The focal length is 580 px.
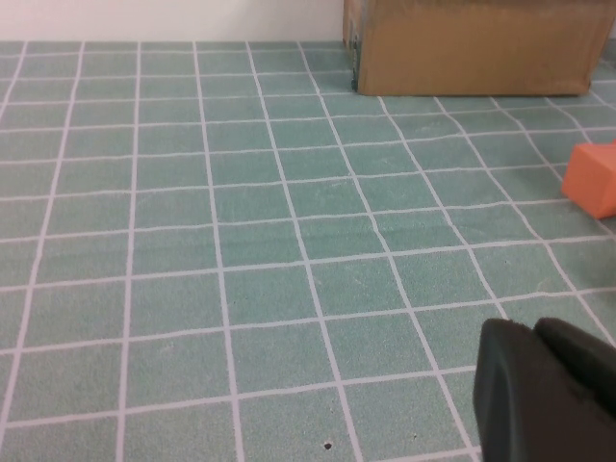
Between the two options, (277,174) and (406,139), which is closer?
(277,174)

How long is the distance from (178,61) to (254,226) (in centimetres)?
23.2

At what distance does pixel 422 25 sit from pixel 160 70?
0.217 metres

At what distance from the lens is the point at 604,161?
1.161 feet

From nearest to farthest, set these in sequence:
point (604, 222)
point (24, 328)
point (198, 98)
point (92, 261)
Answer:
point (24, 328)
point (92, 261)
point (604, 222)
point (198, 98)

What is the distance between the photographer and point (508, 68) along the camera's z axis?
0.477 metres

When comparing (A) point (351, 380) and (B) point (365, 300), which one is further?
(B) point (365, 300)

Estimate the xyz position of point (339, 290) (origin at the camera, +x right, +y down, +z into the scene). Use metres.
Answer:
(0.019, 0.025, 0.316)

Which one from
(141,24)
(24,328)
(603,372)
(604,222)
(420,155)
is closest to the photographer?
(603,372)

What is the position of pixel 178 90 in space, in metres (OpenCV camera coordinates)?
(-0.101, -0.123, 0.472)

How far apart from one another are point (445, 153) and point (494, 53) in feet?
0.346

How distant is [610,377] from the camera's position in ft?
0.283

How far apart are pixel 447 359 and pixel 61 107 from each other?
1.109 feet

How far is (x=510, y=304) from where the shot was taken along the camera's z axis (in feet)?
1.042

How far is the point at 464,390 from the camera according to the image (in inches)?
10.78

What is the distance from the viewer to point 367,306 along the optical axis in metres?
0.309

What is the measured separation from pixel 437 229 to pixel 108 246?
7.69 inches

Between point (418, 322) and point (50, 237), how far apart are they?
0.211 metres

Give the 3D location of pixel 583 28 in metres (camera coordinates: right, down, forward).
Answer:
(0.218, -0.169, 0.459)

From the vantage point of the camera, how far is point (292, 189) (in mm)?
383

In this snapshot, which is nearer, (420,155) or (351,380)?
(351,380)

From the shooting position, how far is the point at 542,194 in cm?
39.4

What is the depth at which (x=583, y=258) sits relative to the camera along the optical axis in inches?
13.71
